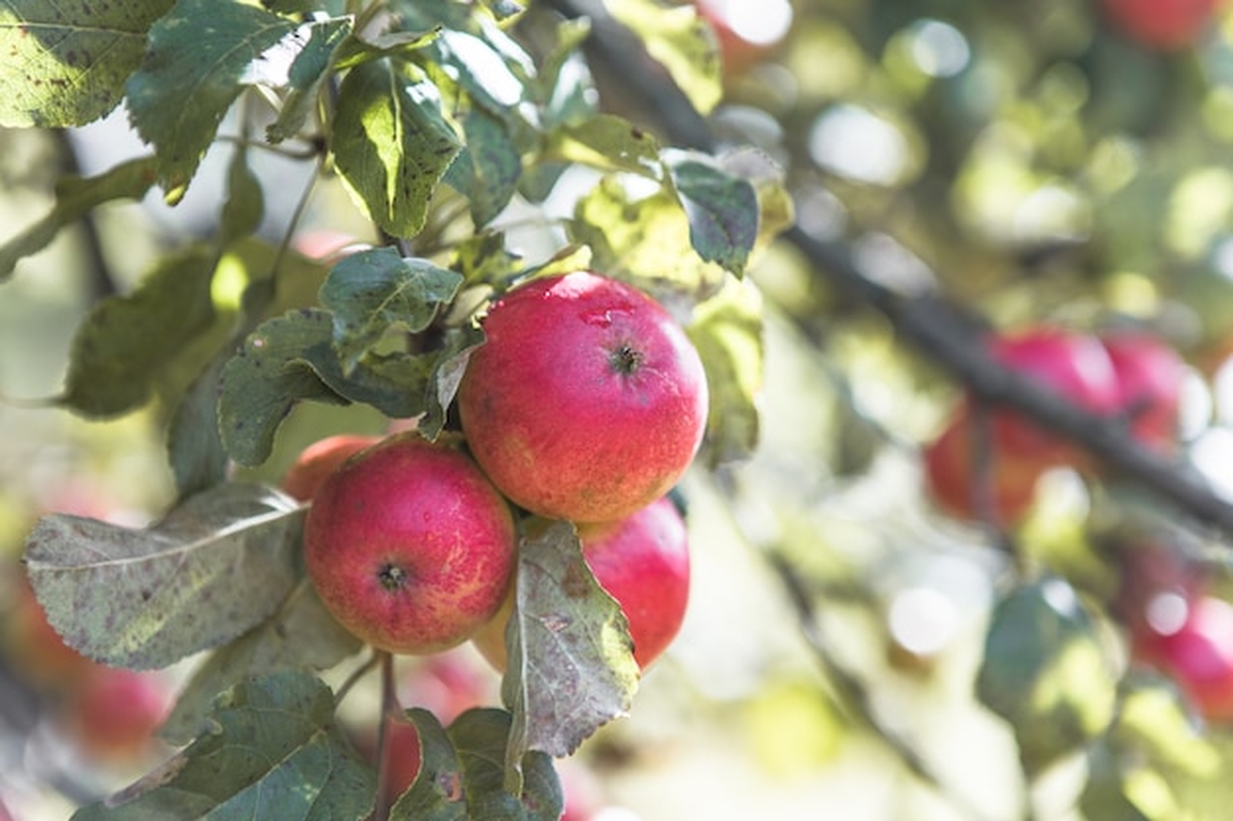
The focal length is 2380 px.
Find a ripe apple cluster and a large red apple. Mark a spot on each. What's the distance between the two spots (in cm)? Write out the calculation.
Ripe apple cluster: pixel (513, 465), depth ~ 65.7 cm
Large red apple: pixel (584, 398), depth ~ 64.9 cm
Offset across the image ~ 2.7 cm
Depth offset = 65.7 - 64.9 = 0.8 cm
Distance = sqrt(offset across the image**2 + depth offset**2) = sqrt(2.7**2 + 0.8**2) = 2.8 cm
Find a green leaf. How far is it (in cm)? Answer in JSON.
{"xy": [166, 575], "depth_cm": 67.7}
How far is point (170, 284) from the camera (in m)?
0.772
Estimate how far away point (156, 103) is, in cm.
62.7
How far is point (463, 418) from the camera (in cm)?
67.0
